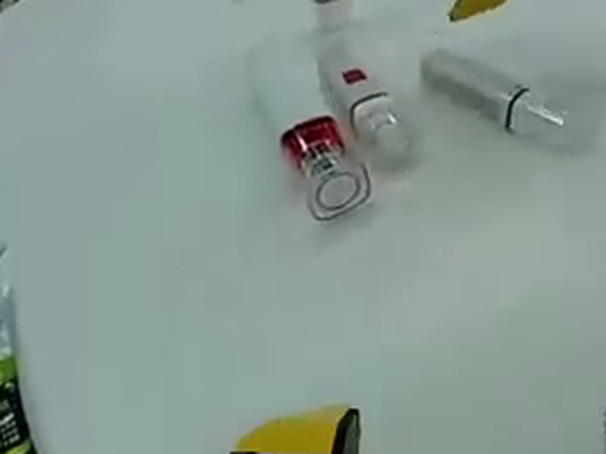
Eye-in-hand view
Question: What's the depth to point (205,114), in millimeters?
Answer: 386 mm

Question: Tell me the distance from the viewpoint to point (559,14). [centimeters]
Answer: 38.7 cm

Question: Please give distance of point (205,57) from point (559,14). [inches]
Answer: 13.9 in

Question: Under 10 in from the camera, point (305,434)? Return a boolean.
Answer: true

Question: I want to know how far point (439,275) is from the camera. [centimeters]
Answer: 24.9 cm

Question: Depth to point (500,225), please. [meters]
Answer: 0.258 m

